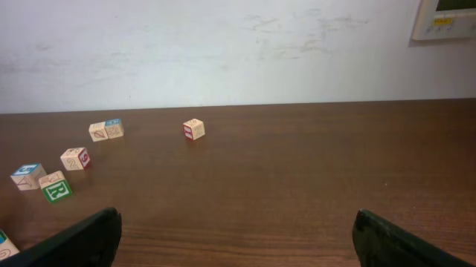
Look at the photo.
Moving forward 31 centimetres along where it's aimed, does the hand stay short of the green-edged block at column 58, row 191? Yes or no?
no
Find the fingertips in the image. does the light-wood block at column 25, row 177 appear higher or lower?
higher
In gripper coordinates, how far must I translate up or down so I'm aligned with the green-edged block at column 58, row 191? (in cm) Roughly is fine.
down: 16 centimetres
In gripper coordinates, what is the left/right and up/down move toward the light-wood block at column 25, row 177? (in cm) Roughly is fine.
left: 33 centimetres, down: 15 centimetres
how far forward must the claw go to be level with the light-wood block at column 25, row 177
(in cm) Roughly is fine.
~24 centimetres
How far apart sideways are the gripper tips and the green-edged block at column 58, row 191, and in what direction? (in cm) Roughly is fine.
left: 27 centimetres
